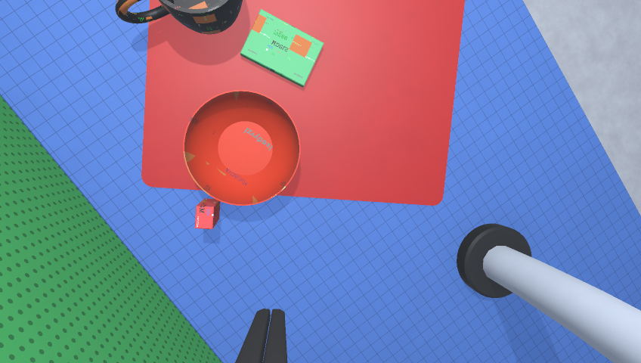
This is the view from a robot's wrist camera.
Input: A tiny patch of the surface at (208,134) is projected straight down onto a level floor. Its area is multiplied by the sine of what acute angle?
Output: approximately 41°
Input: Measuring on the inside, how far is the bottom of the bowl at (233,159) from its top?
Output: approximately 5 cm
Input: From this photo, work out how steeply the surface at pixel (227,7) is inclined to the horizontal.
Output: approximately 90°
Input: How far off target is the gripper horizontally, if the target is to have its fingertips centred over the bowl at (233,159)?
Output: approximately 7 cm
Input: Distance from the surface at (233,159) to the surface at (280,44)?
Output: approximately 14 cm
